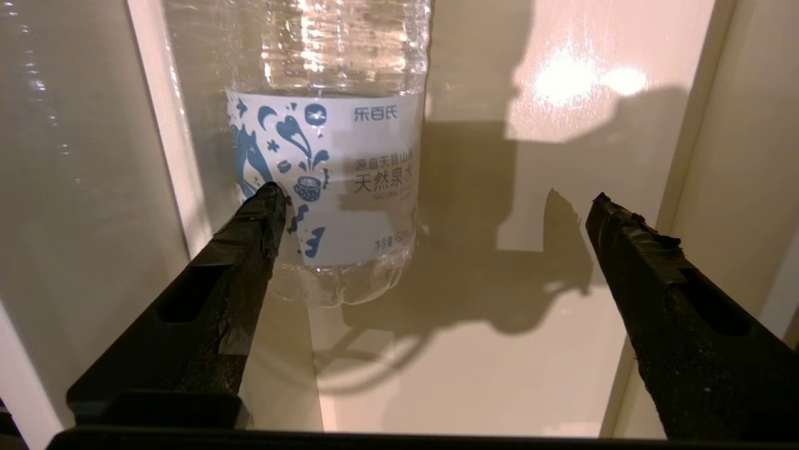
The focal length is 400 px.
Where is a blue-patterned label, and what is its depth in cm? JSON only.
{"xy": [328, 145], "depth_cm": 12.7}
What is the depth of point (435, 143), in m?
0.164
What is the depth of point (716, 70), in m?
0.139
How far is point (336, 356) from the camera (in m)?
0.229
